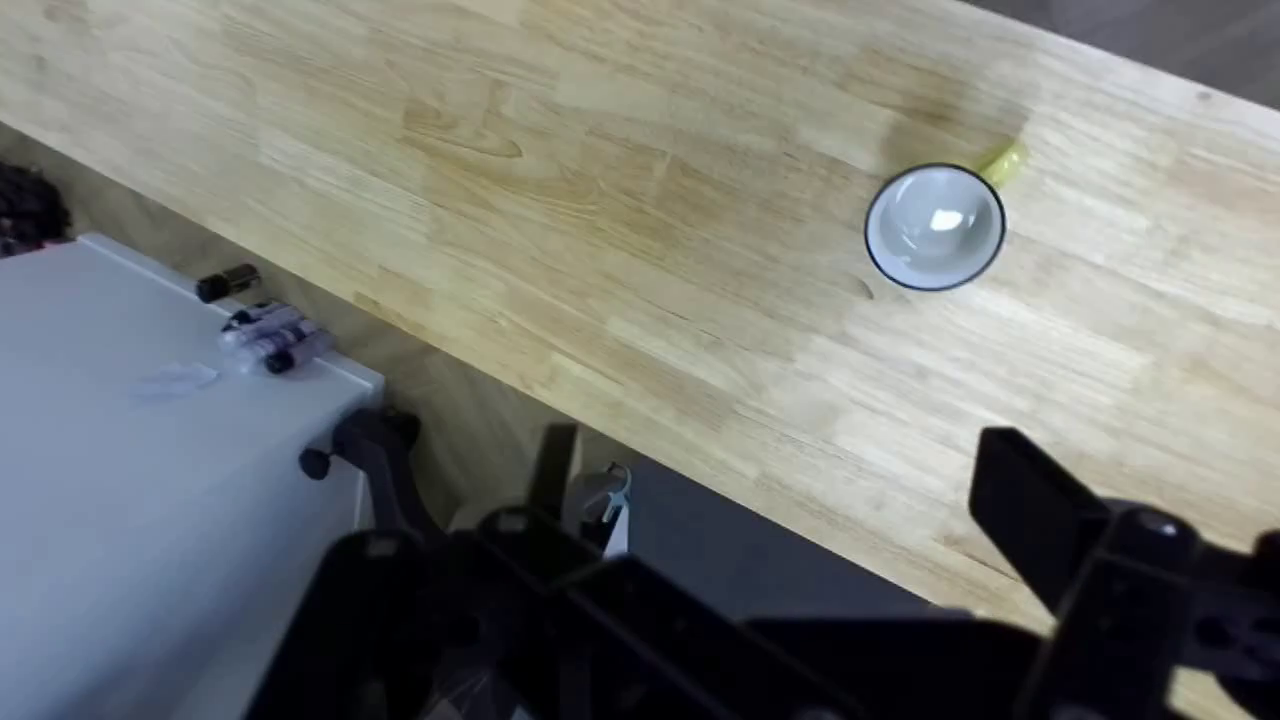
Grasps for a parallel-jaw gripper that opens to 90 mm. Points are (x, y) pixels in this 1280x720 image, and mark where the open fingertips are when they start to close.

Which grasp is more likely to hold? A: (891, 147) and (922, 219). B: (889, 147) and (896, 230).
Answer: A

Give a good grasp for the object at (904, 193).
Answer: [[860, 247], [923, 216]]

